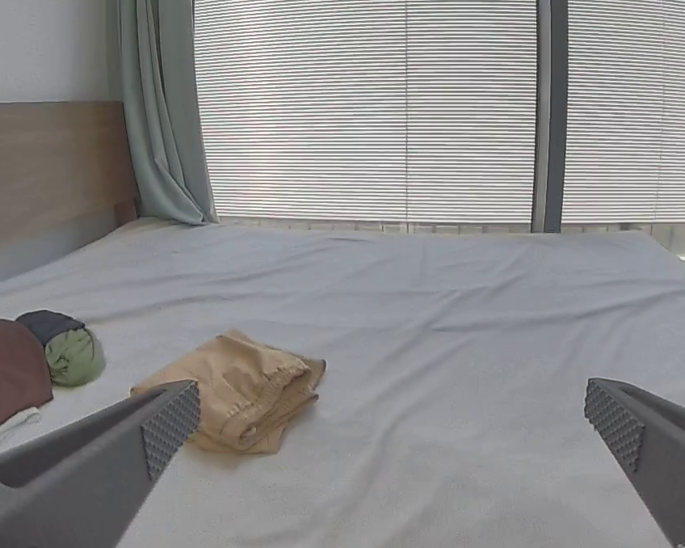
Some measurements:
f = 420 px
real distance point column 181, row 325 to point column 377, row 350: 16.2 inches
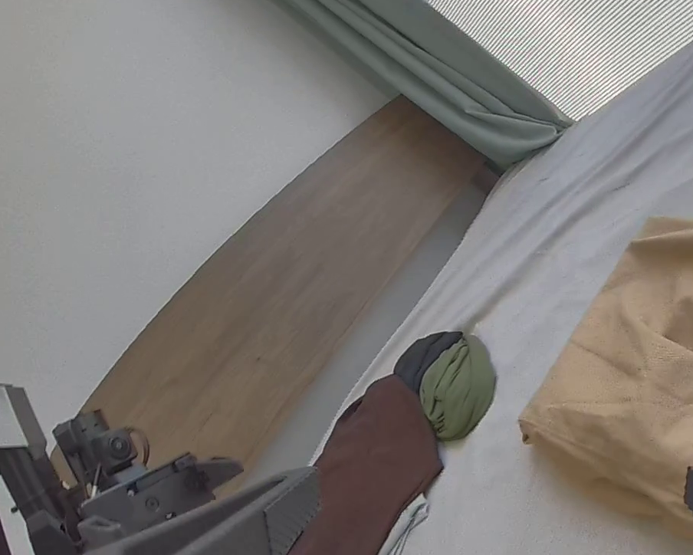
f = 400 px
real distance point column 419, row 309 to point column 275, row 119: 29.5 inches
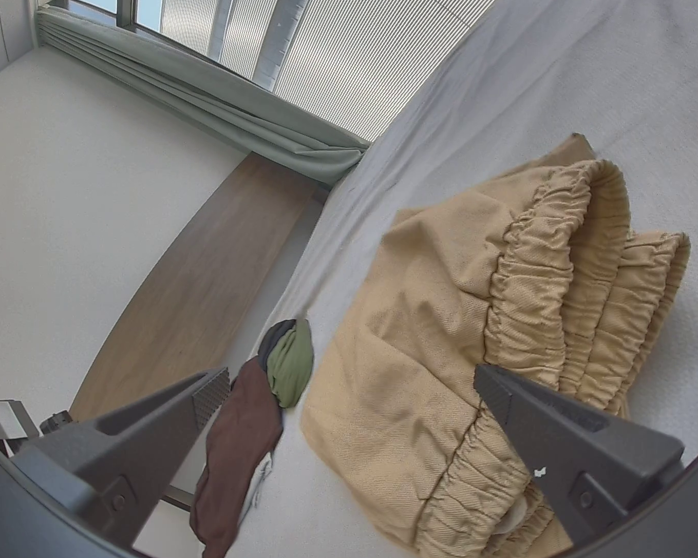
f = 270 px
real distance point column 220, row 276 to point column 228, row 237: 6.9 inches
